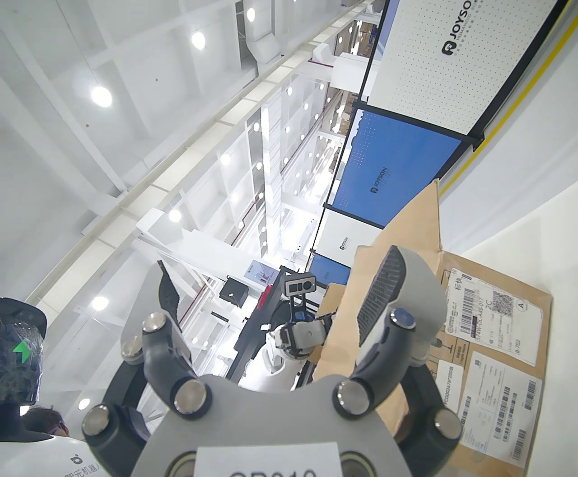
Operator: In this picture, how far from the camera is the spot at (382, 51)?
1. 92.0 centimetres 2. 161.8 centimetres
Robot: 2.
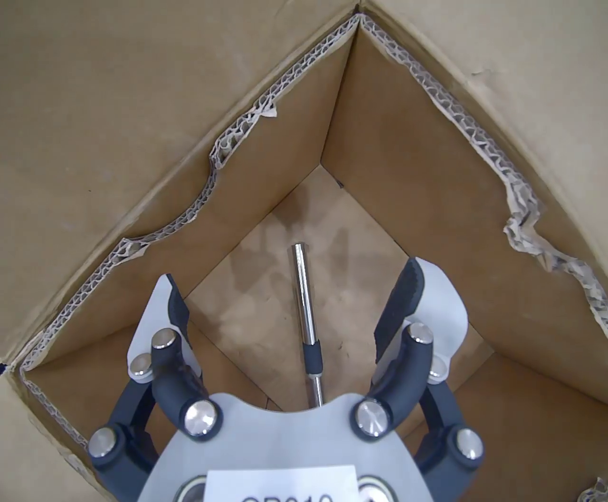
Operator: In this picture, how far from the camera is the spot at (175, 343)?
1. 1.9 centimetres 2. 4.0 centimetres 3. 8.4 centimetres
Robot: 3.
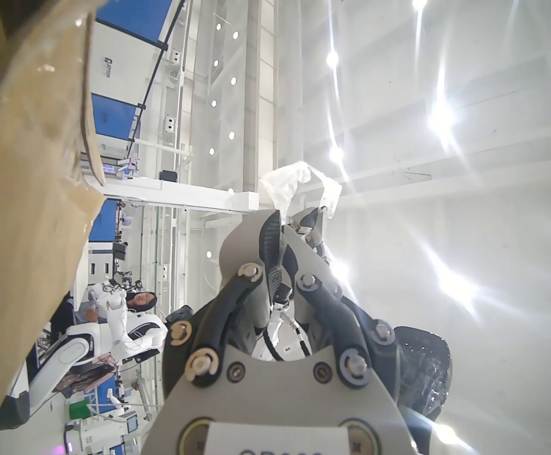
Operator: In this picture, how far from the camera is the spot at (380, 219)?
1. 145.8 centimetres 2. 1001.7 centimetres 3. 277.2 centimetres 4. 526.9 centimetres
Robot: 4.
